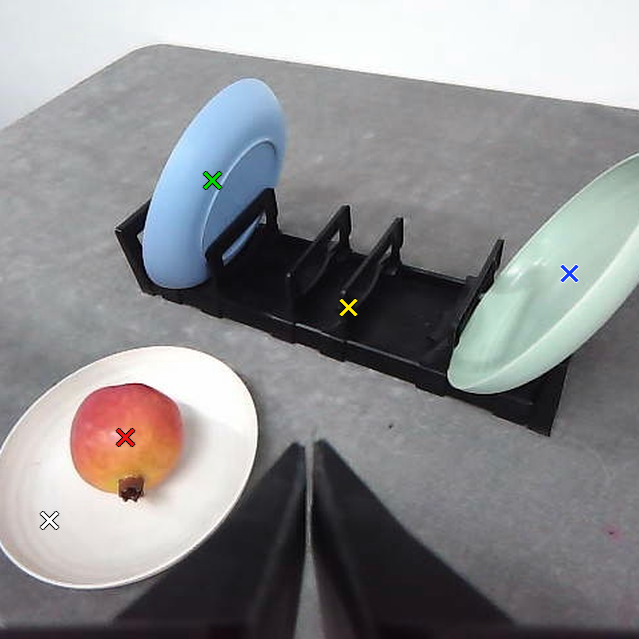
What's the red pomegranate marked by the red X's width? 8.0 centimetres.
